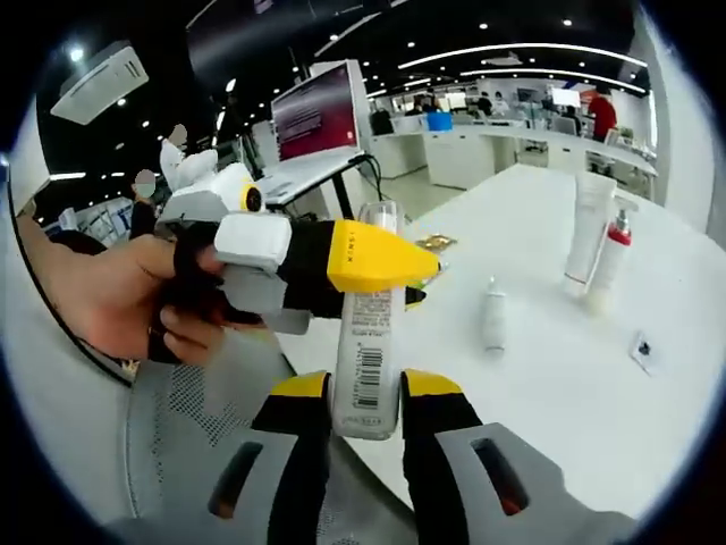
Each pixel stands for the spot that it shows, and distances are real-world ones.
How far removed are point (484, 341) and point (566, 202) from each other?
0.578 metres

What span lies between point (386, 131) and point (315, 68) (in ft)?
6.901

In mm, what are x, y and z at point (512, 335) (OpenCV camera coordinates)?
(185, 85, 252)

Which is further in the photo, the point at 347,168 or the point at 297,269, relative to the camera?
the point at 347,168

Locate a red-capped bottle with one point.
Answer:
(607, 256)

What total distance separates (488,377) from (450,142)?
2.825 metres

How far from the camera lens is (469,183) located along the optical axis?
2.552 m

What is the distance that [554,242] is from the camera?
371 mm

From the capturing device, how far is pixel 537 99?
3103 millimetres

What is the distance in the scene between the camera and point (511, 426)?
16.5 cm

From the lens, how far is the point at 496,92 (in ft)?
12.231

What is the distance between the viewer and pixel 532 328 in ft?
0.813

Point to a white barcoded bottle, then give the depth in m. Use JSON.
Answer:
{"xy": [369, 341], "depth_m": 0.101}

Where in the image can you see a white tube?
(588, 232)

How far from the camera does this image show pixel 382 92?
431.8 centimetres

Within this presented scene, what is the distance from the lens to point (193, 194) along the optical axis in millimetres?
114

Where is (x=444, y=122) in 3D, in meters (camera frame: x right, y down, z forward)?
(0.996, -1.840, 2.504)

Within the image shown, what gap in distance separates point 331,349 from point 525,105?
5.952 meters

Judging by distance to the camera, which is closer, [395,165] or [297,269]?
[297,269]

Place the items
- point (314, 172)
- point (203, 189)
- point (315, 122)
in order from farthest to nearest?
point (315, 122) > point (314, 172) > point (203, 189)
